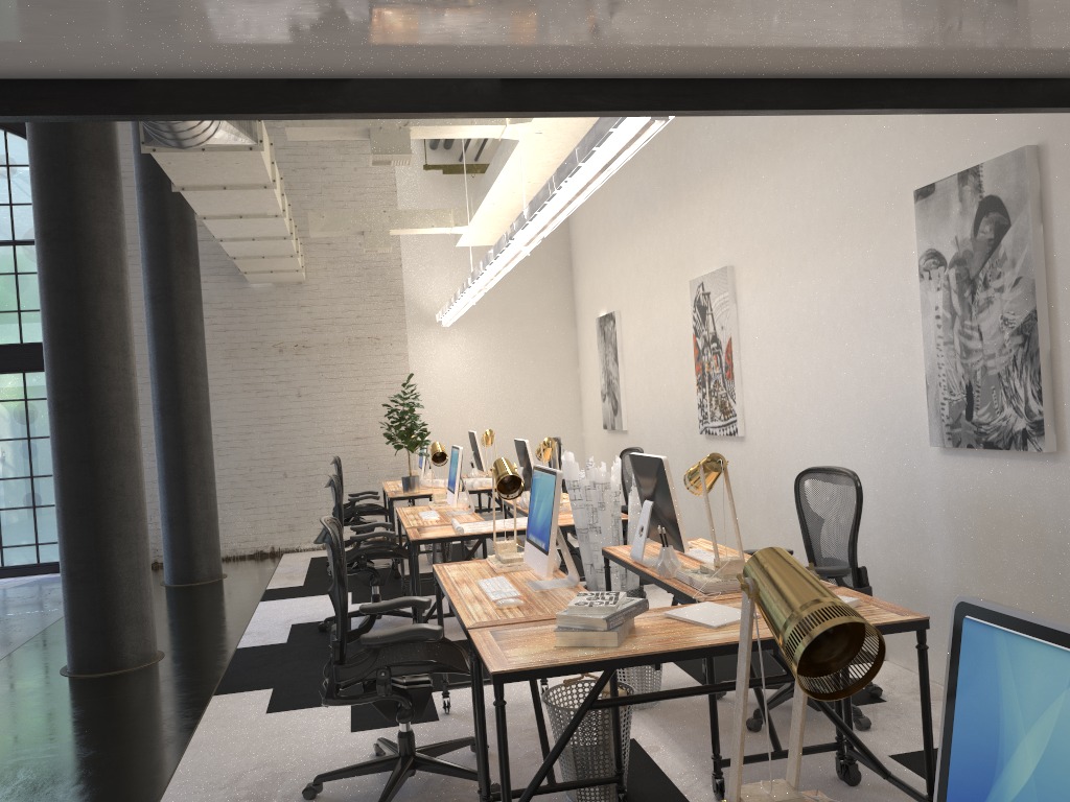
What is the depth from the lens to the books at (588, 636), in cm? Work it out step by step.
Edge pixels: (554, 635), (634, 625)
Actual span across the line of sight ~ 25.2 cm
Span in the image = sqrt((634 - 554)**2 + (635 - 625)**2) = 81 px
Focal length ~ 930 px
Depth = focal length * actual span / span in the image = 930 * 25.2 / 81 = 289.3 cm
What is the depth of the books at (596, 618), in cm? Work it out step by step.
Edge pixels: (556, 622), (648, 608)
Actual span across the line of sight ~ 29.5 cm
Span in the image = sqrt((648 - 556)**2 + (622 - 608)**2) = 93 px
Depth = focal length * actual span / span in the image = 930 * 29.5 / 93 = 295.0 cm
